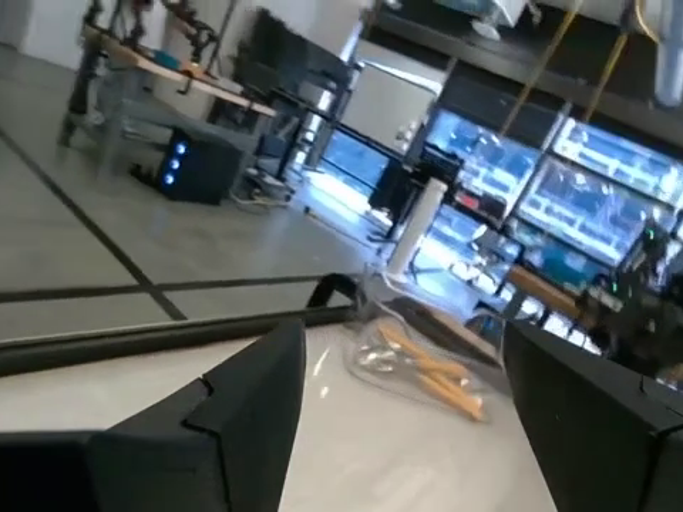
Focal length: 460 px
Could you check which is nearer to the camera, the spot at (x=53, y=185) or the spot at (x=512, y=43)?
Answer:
spot at (x=53, y=185)
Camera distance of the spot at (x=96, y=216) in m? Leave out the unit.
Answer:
2.59
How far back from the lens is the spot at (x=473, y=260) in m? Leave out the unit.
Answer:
4.00
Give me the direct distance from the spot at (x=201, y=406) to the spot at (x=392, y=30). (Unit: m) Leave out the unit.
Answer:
5.48
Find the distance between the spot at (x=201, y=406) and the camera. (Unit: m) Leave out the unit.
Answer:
0.07
